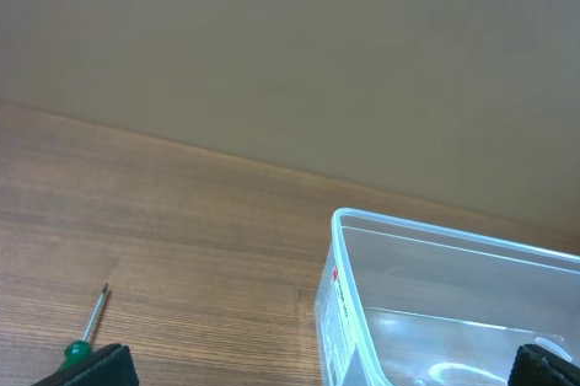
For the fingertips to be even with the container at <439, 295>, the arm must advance 24.9 centimeters.
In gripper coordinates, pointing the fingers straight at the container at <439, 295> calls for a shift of 11.0 centimeters to the right and 16.4 centimeters down.
